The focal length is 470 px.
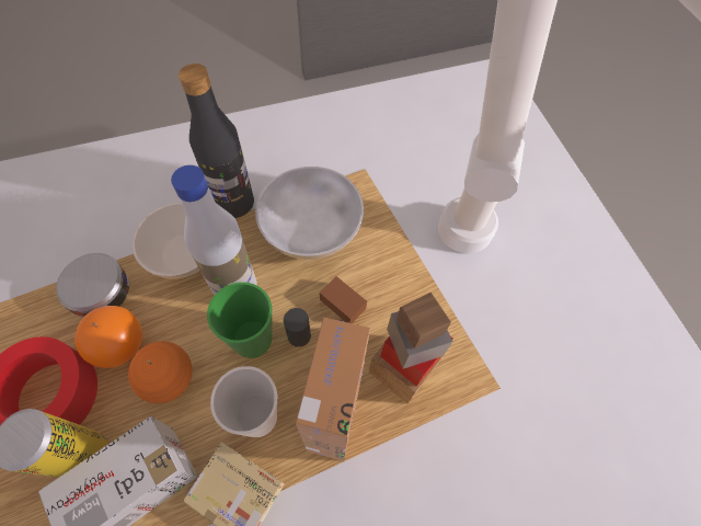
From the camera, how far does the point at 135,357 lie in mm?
513

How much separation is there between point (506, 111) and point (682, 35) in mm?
2189

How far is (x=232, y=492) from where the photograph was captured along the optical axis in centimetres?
48.0

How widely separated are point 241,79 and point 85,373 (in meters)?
1.653

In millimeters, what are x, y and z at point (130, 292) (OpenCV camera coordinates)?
(-298, 39, 613)

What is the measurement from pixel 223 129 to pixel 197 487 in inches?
15.63

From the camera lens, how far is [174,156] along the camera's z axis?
72.8 cm

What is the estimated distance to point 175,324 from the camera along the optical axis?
0.593 metres

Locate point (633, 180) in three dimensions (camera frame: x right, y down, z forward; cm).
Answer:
(97.0, -28.6, 170.7)

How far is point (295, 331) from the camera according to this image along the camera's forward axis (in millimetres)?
537

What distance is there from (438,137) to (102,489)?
64.9 cm

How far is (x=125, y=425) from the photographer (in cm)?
53.2

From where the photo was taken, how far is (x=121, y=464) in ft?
1.458

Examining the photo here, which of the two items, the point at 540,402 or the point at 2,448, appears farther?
the point at 540,402

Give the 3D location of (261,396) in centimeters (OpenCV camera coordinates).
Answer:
(-10.6, 15.6, 54.4)

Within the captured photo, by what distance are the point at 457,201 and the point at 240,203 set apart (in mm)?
300

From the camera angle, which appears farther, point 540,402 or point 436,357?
point 540,402

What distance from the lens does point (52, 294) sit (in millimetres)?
607

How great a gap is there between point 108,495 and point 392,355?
308mm

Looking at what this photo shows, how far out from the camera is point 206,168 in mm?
577
